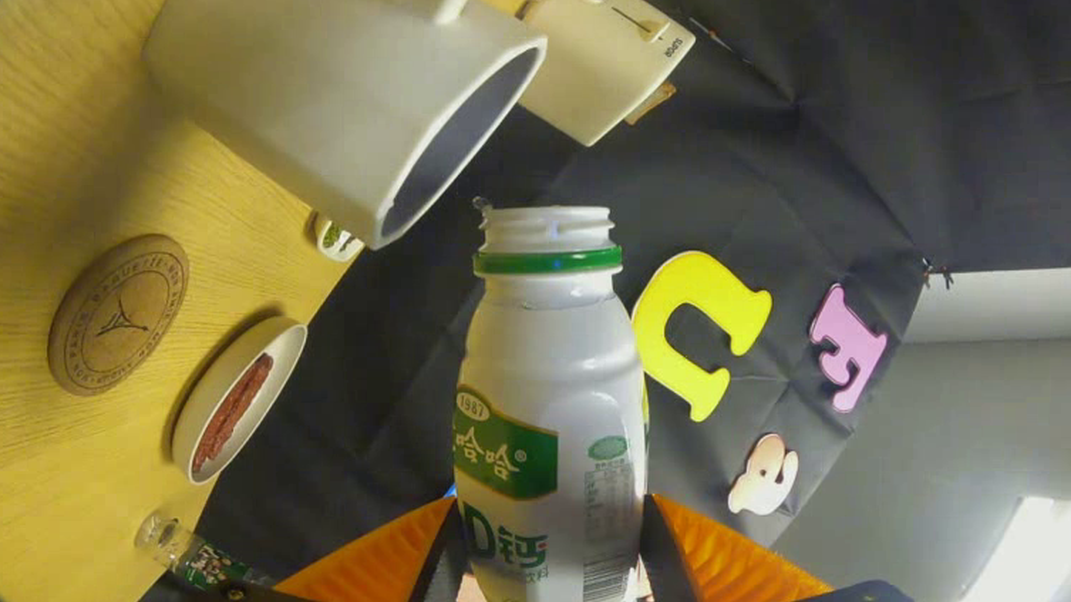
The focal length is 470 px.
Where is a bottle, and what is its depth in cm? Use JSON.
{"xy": [549, 429], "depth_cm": 10.2}
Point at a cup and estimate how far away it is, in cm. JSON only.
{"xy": [336, 80], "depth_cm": 7.9}
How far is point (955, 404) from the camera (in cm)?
158.7
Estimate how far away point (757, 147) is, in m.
1.027
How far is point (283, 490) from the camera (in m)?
0.700
